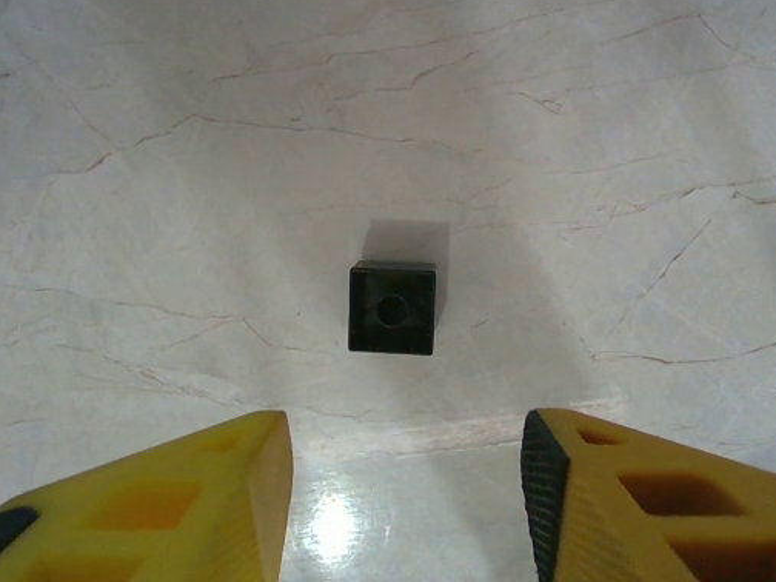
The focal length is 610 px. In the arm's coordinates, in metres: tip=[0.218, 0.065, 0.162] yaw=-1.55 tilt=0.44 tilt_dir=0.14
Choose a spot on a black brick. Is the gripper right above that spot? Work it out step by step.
Black brick: at (393, 305)
Going straight down, the gripper lands at: (425, 301)
Error right in the picture ≈ -0.012 m
Error up in the picture ≈ -0.002 m
Picture right, in the arm's axes = (cos(yaw), sin(yaw)) = (cos(-1.55), sin(-1.55)) = (0.021, -1.000)
Picture up, in the arm's axes = (-sin(yaw), cos(yaw)) = (1.000, 0.021)
Move = error right × picture right + error up × picture up = -0.012 × (0.021, -1.000) + (-0.002) × (1.000, 0.021) = (-0.002, 0.012) m
Target = tip + move = (0.218, 0.065) + (-0.002, 0.012) = (0.216, 0.077) m
Distance to move = √((-0.002)² + 0.012²) = 0.012 m
Lined up (within 0.02 m)? 0.012 < 0.02, so yes
